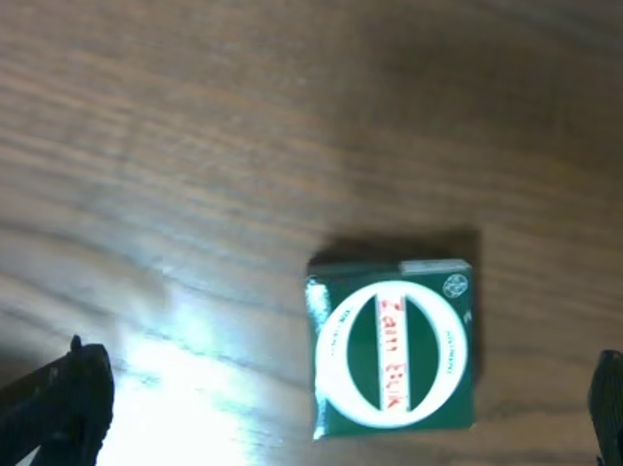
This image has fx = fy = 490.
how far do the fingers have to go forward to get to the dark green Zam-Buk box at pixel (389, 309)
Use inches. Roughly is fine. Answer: 3 inches more.
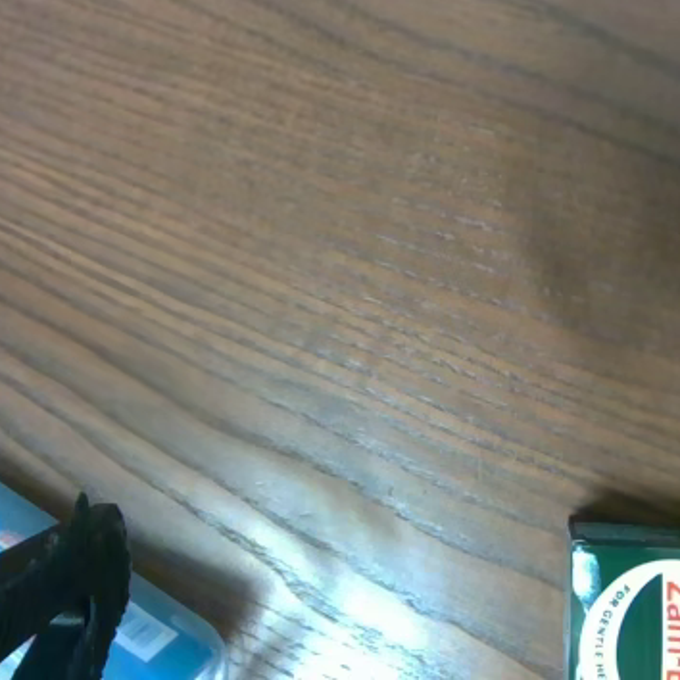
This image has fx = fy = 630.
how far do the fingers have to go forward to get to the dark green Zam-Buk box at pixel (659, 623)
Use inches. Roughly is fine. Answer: 2 inches more.
